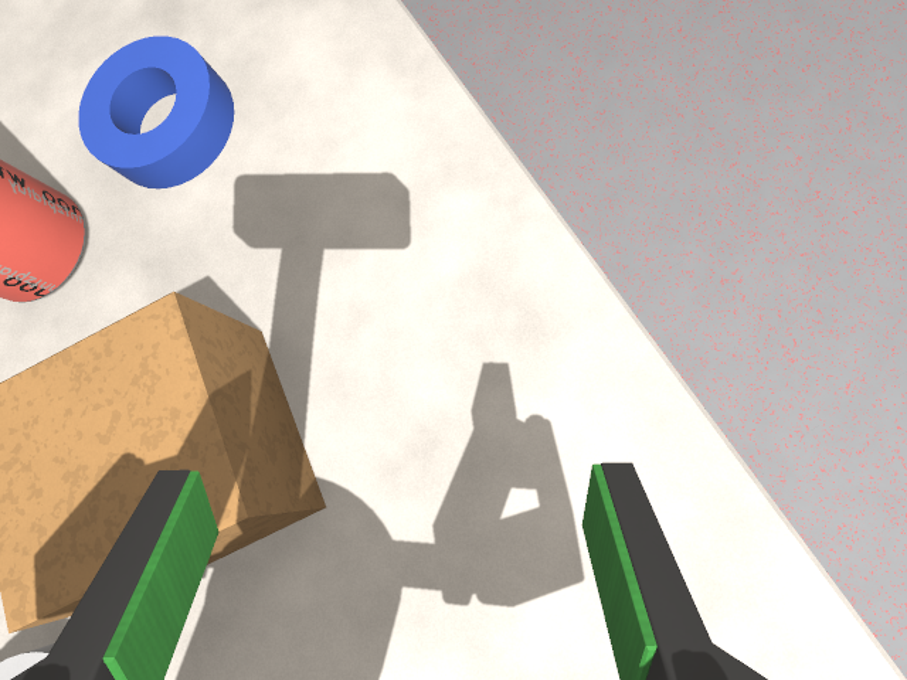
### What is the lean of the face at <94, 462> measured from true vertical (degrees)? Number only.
90

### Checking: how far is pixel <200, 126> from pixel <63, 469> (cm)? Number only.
14.5

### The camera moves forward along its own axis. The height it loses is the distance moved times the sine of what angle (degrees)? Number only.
73

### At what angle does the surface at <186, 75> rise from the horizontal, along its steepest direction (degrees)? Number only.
0

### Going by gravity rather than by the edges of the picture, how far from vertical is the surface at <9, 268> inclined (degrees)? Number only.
0

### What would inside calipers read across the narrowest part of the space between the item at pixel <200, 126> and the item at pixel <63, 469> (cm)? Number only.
8.1

